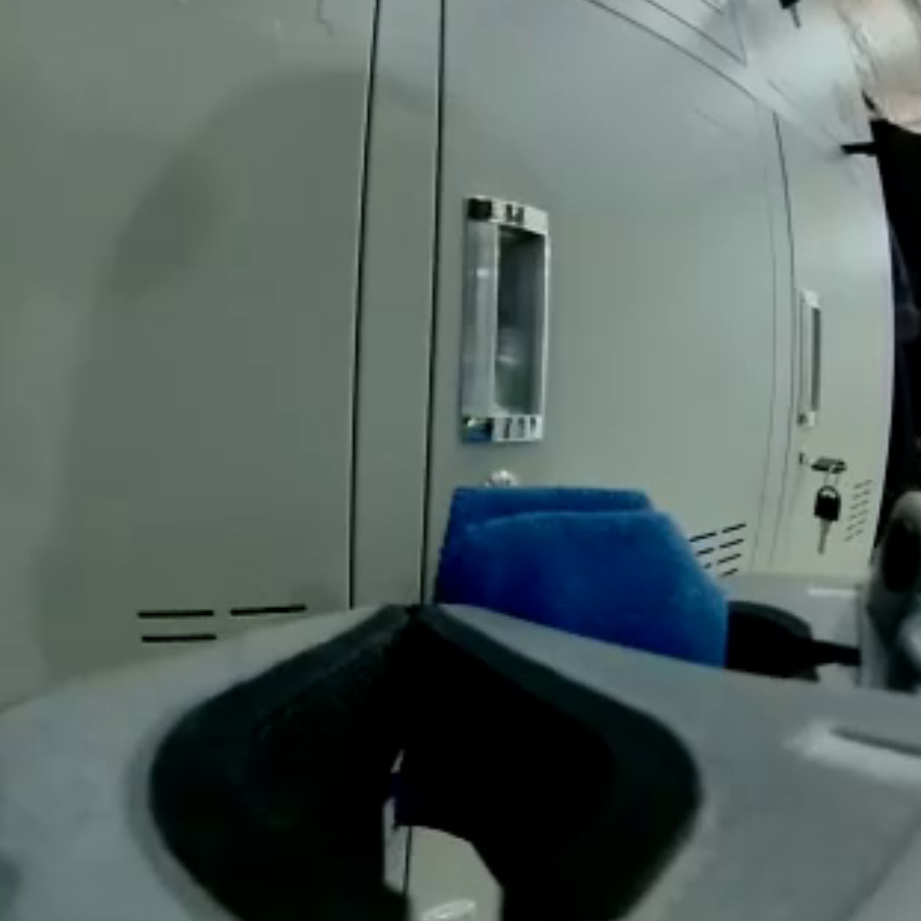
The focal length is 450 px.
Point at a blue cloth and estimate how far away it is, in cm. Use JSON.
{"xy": [602, 567], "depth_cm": 10.5}
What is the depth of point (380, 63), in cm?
16.4
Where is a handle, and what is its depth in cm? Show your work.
Pixel: (510, 250)
Edge pixels: (503, 440), (507, 203)
Size in the image = sqrt((507 - 503)**2 + (440 - 203)**2) = 237 px
True size ~ 10.5 cm
Distance from the camera = focal length * true size / size in the image = 450 * 10.5 / 237 = 19.9 cm
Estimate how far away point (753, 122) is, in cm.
25.4
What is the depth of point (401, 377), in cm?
17.6
